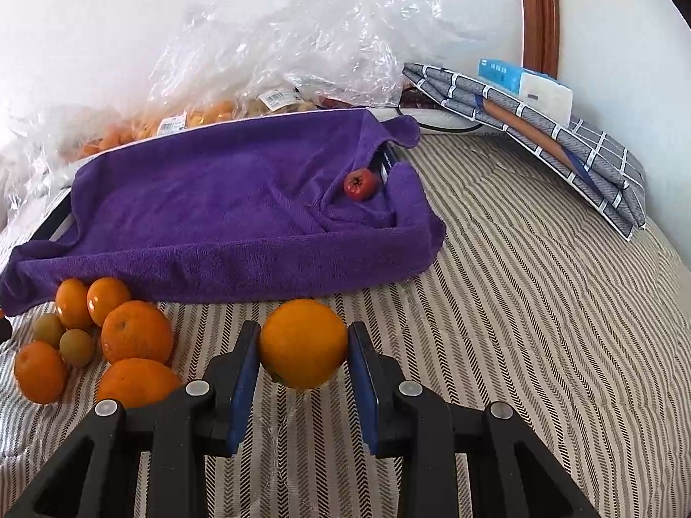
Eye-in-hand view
Up or down: where is the large orange at <137, 330> in the image relative to the towel at <235, 210>?
Down
Does moving the large orange at <137, 330> to where the red fruit at <360, 182> is mean moving it farther from the camera or closer to the camera?
Farther
to bring the large orange at <137, 330> to the towel at <235, 210>, closer to camera or farther from camera?
Farther
relative to the towel at <235, 210>, is the red fruit at <360, 182> left or right in the picture?
Right
Should the large orange at <137, 330> be slid right or left to be centred horizontally, assuming the camera doesn't move?
Right
